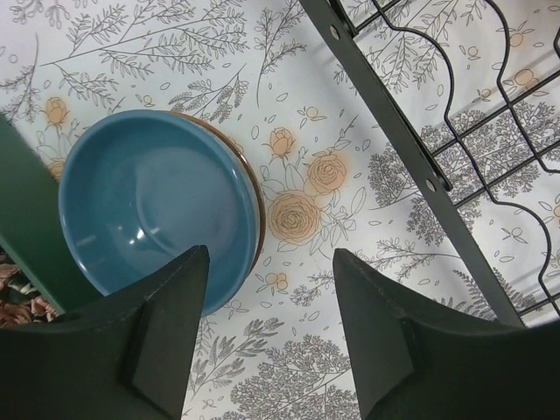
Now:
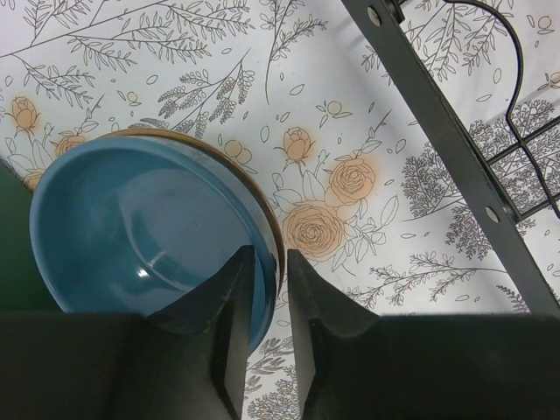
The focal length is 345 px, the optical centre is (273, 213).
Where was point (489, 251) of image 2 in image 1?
[444, 238]
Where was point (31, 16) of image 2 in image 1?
[73, 34]
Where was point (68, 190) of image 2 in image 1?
[95, 154]
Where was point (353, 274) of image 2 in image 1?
[328, 257]
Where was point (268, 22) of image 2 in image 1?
[260, 44]
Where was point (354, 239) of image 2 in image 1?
[329, 225]
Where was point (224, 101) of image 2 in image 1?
[223, 104]
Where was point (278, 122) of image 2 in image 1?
[266, 123]
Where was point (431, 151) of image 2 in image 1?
[391, 150]
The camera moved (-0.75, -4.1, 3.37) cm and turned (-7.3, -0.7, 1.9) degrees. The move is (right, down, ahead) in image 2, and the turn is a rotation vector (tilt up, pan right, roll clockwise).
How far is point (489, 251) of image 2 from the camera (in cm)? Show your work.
Same point in image 1: (444, 238)
Lens distortion: small
With the camera's turn undone = (444, 238) rotated by (7.3, 0.7, -1.9) degrees = (449, 188)
Disparity in y = 188 - 251 = -63 px
Pixels from centre = 188 - 213 = -25 px
Depth = (focal length · move down - pixels from centre · move ahead) / disparity = (345 · (-4.1) - (-25) · 3.37) / (-63) = (-1414.5 - (-84.25)) / (-63) = -1330.25 / (-63) = 21.1 cm
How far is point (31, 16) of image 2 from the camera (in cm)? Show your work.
Same point in image 1: (73, 34)
Lens distortion: small
With the camera's turn undone = (73, 34) rotated by (7.3, 0.7, -1.9) degrees = (56, -17)
Disparity in y = -17 - 16 = -33 px
Pixels from centre = -17 - 213 = -230 px
Depth = (focal length · move down - pixels from centre · move ahead) / disparity = (345 · (-4.1) - (-230) · 3.37) / (-33) = (-1414.5 - (-775.1)) / (-33) = -639.4 / (-33) = 19.4 cm
